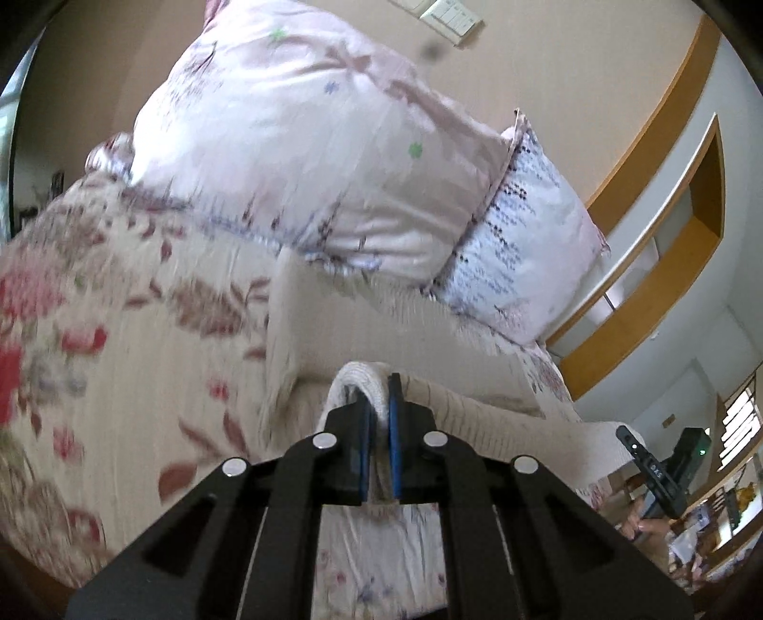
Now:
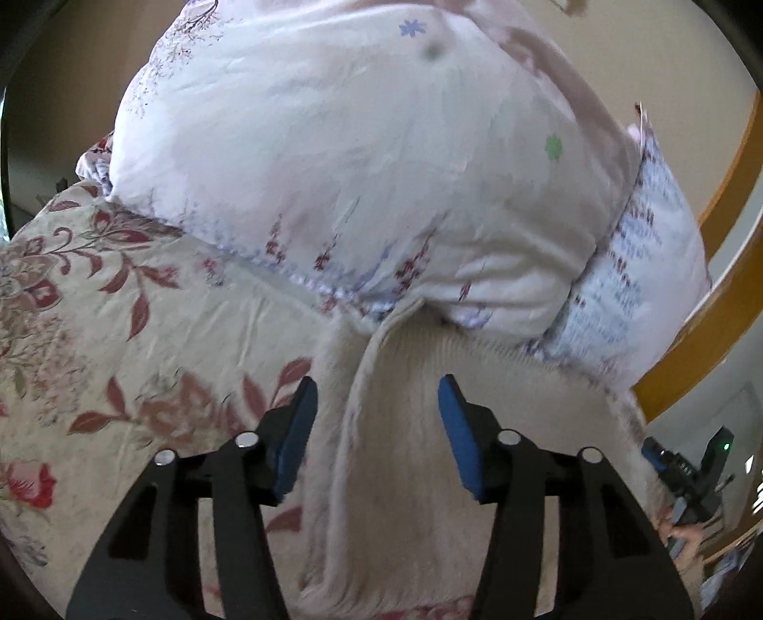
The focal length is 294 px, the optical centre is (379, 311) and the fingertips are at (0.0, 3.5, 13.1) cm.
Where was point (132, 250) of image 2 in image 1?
[154, 215]
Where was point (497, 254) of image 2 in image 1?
[381, 218]
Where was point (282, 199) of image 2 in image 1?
[255, 186]
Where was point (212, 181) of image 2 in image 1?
[216, 174]
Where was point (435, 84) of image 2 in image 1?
[341, 119]
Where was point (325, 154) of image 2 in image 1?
[280, 162]
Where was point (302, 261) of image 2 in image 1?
[263, 224]
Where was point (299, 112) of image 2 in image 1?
[268, 138]
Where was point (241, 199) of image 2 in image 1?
[232, 185]
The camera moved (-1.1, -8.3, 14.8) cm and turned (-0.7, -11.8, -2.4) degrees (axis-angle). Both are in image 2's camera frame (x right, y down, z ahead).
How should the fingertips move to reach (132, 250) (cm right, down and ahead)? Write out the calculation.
Same point in image 1: (154, 215)
Lens distortion: too large to triangulate
Depth ≈ 17.6 cm
Right of the camera ≈ -20.5 cm
Down from the camera ≈ -5.1 cm
From the fingertips = (right, down, depth) − fingertips = (-20.5, -5.1, 17.6) − (0.0, 3.5, 13.1) = (-20.5, -8.6, 4.5) cm
Between the fingers? no
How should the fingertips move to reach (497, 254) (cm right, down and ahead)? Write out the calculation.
Same point in image 1: (381, 218)
Lens distortion: too large to triangulate
Depth ≈ 22.7 cm
Right of the camera ≈ 9.8 cm
Down from the camera ≈ -4.7 cm
From the fingertips = (right, down, depth) − fingertips = (9.8, -4.7, 22.7) − (0.0, 3.5, 13.1) = (9.8, -8.2, 9.6) cm
Between the fingers? no
